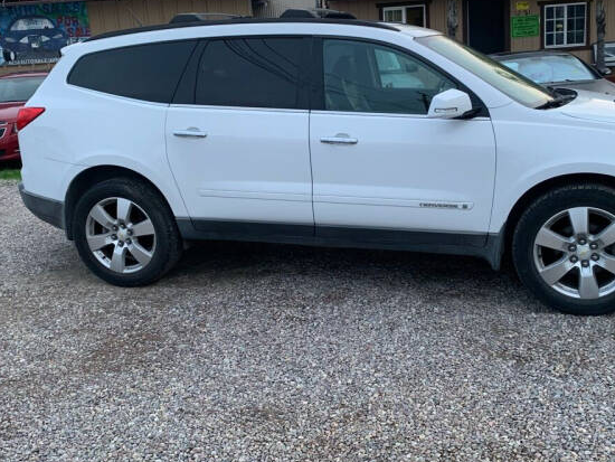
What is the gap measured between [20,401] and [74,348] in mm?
605

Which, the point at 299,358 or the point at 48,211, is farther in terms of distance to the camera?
the point at 48,211

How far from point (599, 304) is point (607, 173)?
2.51ft

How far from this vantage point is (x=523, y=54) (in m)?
9.54

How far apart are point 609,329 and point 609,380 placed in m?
0.59

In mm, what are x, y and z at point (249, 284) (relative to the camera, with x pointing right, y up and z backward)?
(-405, -377, -4988)

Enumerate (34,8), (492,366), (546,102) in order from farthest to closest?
(34,8) → (546,102) → (492,366)

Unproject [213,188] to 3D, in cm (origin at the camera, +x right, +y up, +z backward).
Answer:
(-62, 28, -464)

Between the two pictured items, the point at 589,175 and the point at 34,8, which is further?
the point at 34,8

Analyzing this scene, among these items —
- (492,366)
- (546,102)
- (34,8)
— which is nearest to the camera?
(492,366)

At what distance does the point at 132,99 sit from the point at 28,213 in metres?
3.59

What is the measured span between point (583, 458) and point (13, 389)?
277cm

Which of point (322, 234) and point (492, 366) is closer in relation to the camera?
point (492, 366)

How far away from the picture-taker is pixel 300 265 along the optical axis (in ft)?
17.5

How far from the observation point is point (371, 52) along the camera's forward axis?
171 inches

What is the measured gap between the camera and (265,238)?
4.70 m

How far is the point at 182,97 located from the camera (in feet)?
15.4

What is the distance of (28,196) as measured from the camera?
5211 millimetres

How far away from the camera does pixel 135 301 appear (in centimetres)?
481

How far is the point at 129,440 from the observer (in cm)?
318

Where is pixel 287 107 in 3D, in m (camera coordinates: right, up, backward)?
(-0.12, 0.78, -4.44)

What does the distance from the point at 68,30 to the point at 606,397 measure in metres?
16.6

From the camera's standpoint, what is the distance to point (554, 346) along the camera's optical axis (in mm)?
3775
